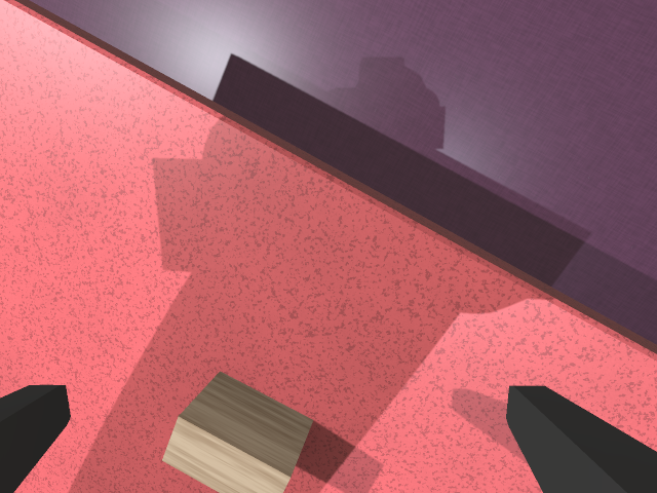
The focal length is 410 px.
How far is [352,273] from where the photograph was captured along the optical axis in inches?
6.73

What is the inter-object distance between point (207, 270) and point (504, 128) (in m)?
0.754

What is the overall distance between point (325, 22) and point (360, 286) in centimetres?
78.9

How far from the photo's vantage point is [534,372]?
16.4 centimetres

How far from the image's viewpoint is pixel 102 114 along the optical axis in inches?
7.07

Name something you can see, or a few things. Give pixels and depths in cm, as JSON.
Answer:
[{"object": "block", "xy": [237, 439], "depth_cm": 16.3}]

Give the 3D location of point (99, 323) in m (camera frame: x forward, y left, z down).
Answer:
(0.204, 0.114, 0.038)

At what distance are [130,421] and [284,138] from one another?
739 millimetres

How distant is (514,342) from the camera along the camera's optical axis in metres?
0.163

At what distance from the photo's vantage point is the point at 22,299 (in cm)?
21.1

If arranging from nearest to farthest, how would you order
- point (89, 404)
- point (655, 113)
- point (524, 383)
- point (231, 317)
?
1. point (524, 383)
2. point (231, 317)
3. point (89, 404)
4. point (655, 113)

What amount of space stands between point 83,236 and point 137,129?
59 millimetres

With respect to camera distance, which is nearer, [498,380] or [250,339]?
[498,380]

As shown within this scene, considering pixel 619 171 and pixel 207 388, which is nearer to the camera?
pixel 207 388

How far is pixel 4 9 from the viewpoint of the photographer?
0.179m

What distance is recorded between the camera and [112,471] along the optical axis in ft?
0.734

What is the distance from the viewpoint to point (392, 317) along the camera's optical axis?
171 millimetres

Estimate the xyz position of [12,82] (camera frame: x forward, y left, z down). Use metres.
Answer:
(0.186, 0.143, -0.074)
